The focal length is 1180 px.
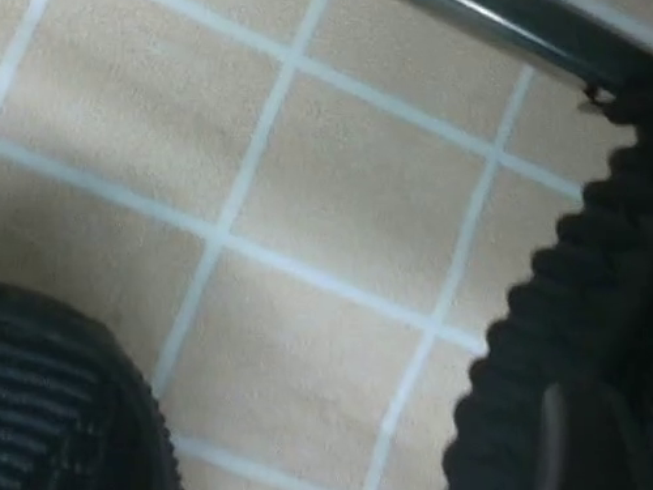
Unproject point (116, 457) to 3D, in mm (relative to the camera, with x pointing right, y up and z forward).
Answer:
(-33, -34, 191)

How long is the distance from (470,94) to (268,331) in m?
0.065

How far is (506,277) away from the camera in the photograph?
24.8 centimetres

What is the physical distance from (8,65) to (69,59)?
0.44 inches

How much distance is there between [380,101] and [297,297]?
4.4 cm

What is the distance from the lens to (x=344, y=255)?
0.239 metres

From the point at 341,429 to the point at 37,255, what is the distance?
0.069m

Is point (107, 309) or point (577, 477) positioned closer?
point (577, 477)

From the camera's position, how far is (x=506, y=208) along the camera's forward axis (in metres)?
0.248

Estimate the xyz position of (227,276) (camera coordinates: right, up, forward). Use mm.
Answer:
(-19, -6, 233)

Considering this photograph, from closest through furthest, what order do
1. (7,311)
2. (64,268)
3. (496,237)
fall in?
(7,311) → (64,268) → (496,237)

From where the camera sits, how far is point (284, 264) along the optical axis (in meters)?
0.236

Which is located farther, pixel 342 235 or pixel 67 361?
pixel 342 235

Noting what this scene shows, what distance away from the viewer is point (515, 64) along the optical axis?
0.248m

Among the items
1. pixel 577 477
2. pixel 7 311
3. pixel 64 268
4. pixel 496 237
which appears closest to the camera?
pixel 577 477

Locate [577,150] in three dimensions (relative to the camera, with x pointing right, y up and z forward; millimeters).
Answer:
(54, 20, 252)

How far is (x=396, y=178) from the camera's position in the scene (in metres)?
0.242

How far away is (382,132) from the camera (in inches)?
9.47

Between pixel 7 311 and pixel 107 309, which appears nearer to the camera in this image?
pixel 7 311

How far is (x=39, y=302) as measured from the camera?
191 millimetres

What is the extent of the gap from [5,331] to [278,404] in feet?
0.224

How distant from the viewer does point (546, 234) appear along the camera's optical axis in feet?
0.821

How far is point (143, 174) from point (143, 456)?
5.7cm
